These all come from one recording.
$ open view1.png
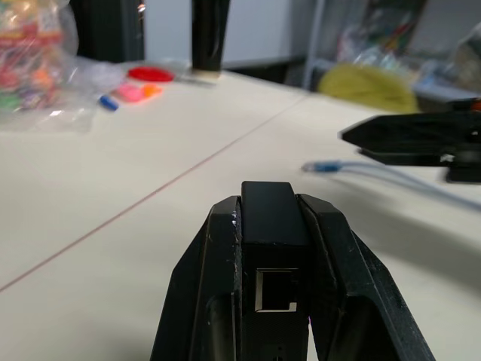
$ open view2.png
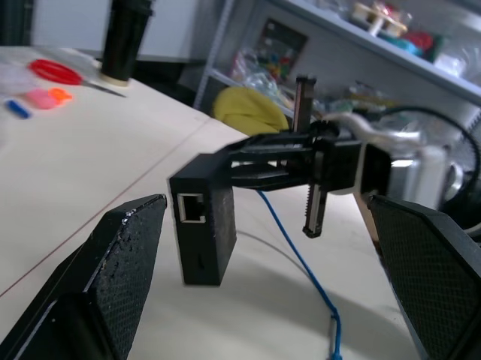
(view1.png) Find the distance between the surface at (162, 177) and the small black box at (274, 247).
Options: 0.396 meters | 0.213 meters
0.213 meters
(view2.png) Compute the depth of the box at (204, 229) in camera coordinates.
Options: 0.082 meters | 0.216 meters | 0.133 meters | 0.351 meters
0.133 meters
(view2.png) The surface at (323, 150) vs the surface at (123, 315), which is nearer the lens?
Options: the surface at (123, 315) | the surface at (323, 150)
the surface at (123, 315)
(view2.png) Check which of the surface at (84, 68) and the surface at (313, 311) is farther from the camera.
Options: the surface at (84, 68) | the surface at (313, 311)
the surface at (84, 68)
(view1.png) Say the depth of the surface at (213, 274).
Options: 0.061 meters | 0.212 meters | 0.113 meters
0.061 meters
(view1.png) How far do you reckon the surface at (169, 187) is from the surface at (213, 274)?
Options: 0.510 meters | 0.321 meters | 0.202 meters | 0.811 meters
0.202 meters
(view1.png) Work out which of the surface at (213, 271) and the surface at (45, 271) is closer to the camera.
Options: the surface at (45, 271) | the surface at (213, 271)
the surface at (213, 271)
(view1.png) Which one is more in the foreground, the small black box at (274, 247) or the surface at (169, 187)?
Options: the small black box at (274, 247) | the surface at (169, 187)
the small black box at (274, 247)
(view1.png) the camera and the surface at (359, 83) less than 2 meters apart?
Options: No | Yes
Yes
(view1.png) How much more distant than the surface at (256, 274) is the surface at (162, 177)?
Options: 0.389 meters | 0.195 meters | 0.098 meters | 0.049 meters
0.195 meters
